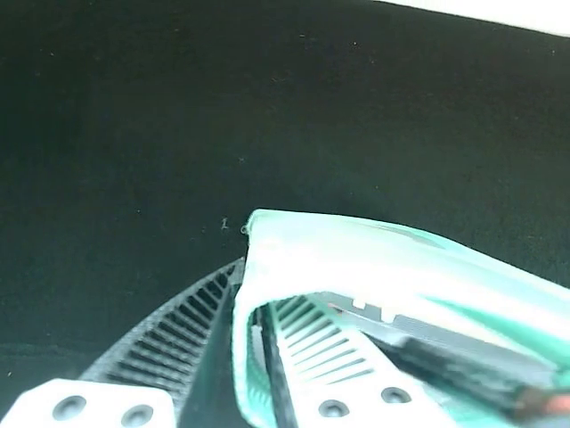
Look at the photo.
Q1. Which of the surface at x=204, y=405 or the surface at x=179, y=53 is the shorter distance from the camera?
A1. The surface at x=204, y=405 is the nearer one.

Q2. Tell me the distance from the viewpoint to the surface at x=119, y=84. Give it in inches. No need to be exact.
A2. 10 inches, roughly.

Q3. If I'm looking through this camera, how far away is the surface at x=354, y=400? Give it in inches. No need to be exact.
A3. Looks like 3 inches.

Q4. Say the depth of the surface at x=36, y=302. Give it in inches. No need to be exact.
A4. It's about 9 inches away.

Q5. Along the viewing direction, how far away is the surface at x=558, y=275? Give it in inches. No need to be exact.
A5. Around 10 inches.

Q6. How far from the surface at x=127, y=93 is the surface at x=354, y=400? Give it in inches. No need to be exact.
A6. Roughly 9 inches.

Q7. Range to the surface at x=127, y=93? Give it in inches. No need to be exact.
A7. Depth: 10 inches.

